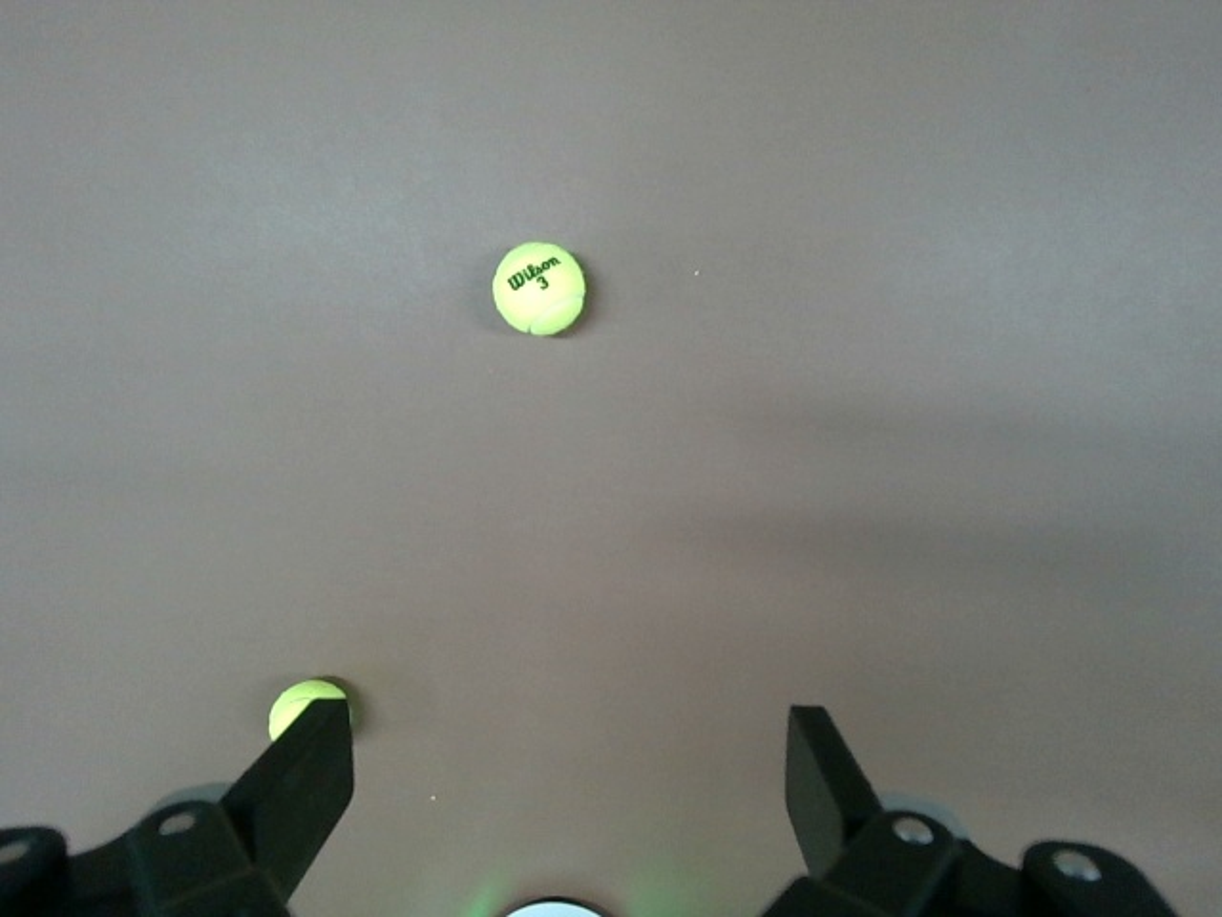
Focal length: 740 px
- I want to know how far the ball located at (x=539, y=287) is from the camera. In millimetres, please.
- 541 millimetres
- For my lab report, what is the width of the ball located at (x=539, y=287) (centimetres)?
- 7 centimetres
